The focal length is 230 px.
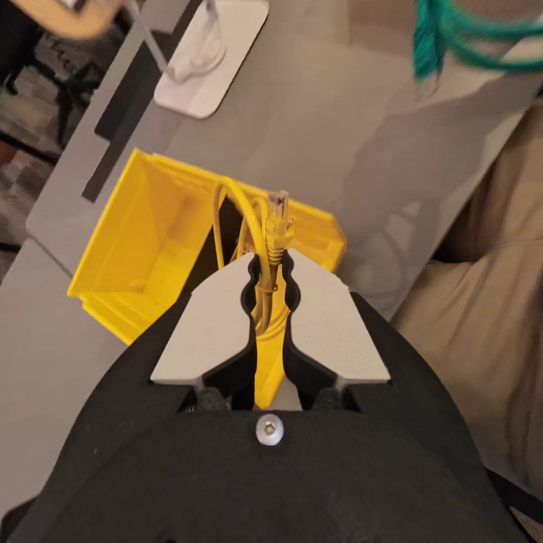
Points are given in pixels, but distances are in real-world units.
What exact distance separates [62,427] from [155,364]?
0.558 m

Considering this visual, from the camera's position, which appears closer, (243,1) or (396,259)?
(396,259)

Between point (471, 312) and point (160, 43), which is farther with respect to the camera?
point (160, 43)

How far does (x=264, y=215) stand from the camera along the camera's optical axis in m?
0.155

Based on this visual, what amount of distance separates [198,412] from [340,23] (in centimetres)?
52.2

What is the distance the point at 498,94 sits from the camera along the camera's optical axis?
0.880 ft

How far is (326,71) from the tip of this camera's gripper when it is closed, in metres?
0.364

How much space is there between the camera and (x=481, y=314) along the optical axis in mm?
242

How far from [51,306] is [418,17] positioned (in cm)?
68.1

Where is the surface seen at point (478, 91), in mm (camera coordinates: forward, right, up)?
(275, 250, 218)

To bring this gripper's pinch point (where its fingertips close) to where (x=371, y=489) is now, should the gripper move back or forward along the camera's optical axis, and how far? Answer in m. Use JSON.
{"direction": "back", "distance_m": 0.102}

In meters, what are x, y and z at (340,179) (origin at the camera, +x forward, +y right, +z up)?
(0.315, 0.095, 0.127)

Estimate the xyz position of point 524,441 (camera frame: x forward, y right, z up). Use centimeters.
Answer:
(22.1, 24.6, -16.5)

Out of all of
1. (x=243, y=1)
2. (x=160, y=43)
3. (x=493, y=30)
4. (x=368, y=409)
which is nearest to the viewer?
(x=368, y=409)

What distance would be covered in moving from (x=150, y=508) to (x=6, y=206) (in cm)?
284.9

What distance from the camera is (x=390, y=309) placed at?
273 millimetres

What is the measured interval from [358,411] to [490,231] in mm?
361

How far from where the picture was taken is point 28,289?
50.6 cm

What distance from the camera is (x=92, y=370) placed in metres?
0.417

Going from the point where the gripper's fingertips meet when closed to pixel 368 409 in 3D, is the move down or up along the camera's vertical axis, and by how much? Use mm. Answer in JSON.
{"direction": "down", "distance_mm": 44}

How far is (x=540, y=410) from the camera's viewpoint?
212mm

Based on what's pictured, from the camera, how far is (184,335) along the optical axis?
2.95 inches

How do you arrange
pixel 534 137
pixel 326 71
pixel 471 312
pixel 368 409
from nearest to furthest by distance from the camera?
1. pixel 368 409
2. pixel 471 312
3. pixel 534 137
4. pixel 326 71

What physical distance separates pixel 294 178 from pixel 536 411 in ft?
1.200

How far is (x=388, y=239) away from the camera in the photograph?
0.285 m

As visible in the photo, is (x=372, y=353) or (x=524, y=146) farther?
(x=524, y=146)

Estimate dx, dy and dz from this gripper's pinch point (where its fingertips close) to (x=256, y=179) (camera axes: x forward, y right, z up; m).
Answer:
(0.214, -0.024, 0.134)
